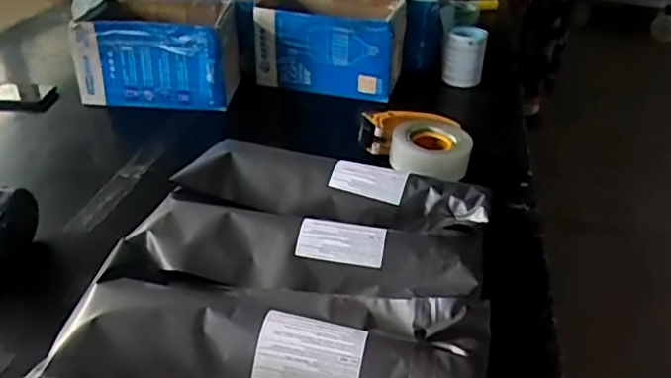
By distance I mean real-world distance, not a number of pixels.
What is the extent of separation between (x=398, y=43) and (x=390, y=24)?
6.3 centimetres

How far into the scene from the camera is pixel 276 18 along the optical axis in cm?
123.5

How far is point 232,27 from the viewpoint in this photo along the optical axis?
49.55 inches

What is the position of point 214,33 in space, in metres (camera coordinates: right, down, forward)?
(-0.224, -0.288, 1.125)

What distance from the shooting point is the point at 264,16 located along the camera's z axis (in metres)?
1.232

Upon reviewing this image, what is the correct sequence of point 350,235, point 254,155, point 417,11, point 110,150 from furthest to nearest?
point 417,11 → point 110,150 → point 254,155 → point 350,235

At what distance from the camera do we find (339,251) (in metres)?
0.723

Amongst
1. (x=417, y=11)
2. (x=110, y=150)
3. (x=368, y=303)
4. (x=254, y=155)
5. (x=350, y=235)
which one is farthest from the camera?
(x=417, y=11)

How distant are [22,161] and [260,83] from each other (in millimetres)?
496

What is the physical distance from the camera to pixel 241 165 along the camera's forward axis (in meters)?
0.893

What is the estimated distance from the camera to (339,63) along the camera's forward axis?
1.247m

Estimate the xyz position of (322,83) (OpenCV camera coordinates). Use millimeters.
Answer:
(-28, -220, 1273)

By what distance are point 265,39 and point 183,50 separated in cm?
19.9

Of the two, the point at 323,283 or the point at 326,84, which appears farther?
the point at 326,84

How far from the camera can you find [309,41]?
4.051 ft

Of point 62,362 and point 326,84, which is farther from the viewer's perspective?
point 326,84

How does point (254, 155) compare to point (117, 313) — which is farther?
point (254, 155)

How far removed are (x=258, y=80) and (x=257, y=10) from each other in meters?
0.147

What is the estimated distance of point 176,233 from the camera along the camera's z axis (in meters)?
0.751

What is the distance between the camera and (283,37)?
4.098 feet

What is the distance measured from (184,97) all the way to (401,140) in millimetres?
452

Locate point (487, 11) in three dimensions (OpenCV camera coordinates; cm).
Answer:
(48.9, -57.2, 196.0)

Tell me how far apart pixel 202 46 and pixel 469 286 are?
69.8cm
